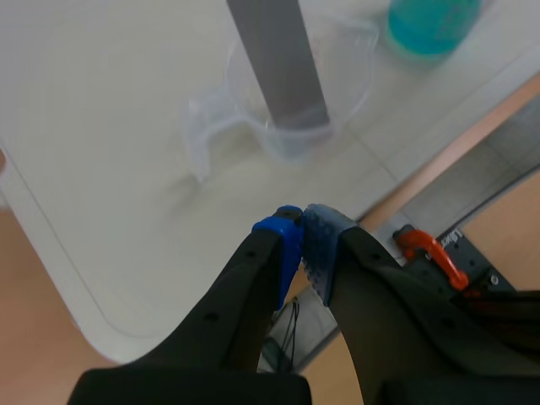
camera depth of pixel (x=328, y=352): 0.43 m
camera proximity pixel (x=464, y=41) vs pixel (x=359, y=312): Pixel (x=359, y=312)
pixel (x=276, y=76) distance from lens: 0.24 m
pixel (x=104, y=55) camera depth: 0.30 m
